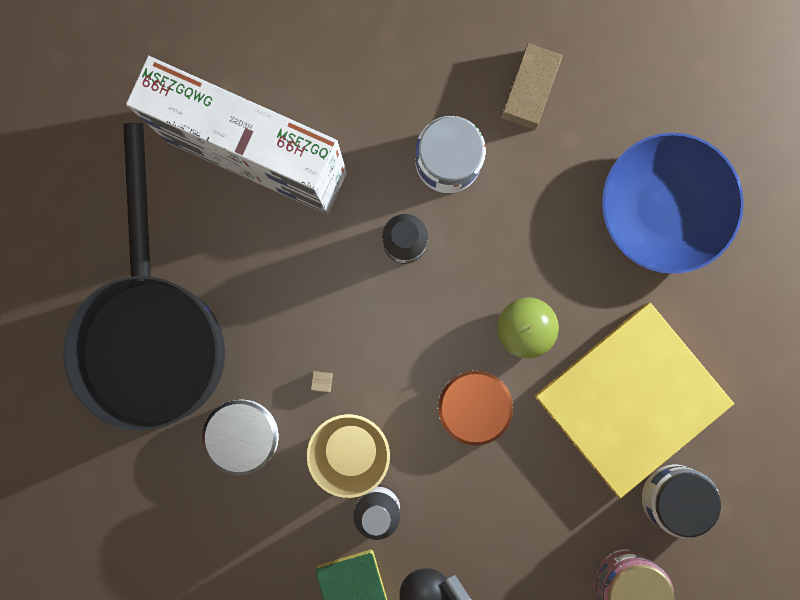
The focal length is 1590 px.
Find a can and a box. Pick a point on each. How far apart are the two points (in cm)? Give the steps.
Can: pixel (475, 407), depth ~ 179.9 cm
Box: pixel (531, 86), depth ~ 180.1 cm
Gap across the image ~ 36.9 cm
Depth gap = 180.1 - 179.9 = 0.2 cm
Total distance = sqrt(gap across the image**2 + depth gap**2) = sqrt(36.9**2 + 0.2**2) = 36.9 cm
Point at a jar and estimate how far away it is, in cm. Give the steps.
Location: (449, 154)
Edge pixels: (417, 143), (481, 165)
Span in pixels = sqrt((481 - 417)**2 + (165 - 143)**2) = 68 px
Real span ~ 7.3 cm
Distance = focal length * real span / span in pixels = 1590 * 7.3 / 68 = 170.7 cm
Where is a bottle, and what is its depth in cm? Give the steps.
Location: (377, 513)
Edge pixels: (354, 512), (399, 512)
Span in pixels = 399 - 354 = 45 px
Real span ~ 4.8 cm
Distance = focal length * real span / span in pixels = 1590 * 4.8 / 45 = 169.6 cm
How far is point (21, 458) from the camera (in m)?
1.83
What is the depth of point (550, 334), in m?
1.78
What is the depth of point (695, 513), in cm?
173.4
